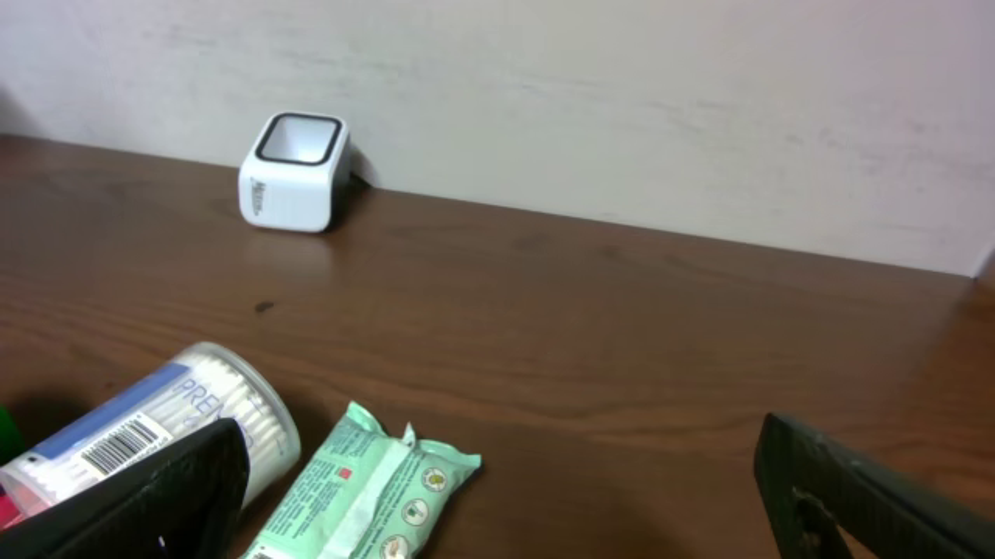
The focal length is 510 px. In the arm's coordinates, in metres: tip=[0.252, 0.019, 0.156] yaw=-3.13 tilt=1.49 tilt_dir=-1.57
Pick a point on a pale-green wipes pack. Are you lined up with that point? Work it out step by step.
Pale-green wipes pack: pixel (378, 482)
Spot straight below the gripper: below the image
Gap right in the image ≈ -0.043 m
Gap up in the image ≈ 0.097 m
Image right, in the arm's axes = (cos(yaw), sin(yaw)) = (cos(-3.13), sin(-3.13)) = (-1.000, -0.012)
Image up, in the arm's axes = (-sin(yaw), cos(yaw)) = (0.012, -1.000)
Move = gap right × image right + gap up × image up = -0.043 × (-1.000, -0.012) + 0.097 × (0.012, -1.000) = (0.044, -0.096) m
Target = tip + move = (0.252, 0.019) + (0.044, -0.096) = (0.296, -0.077) m
Distance to move = √(0.044² + (-0.096)²) = 0.106 m
Lined up (within 0.02 m)? 0.106 ≥ 0.02, so no
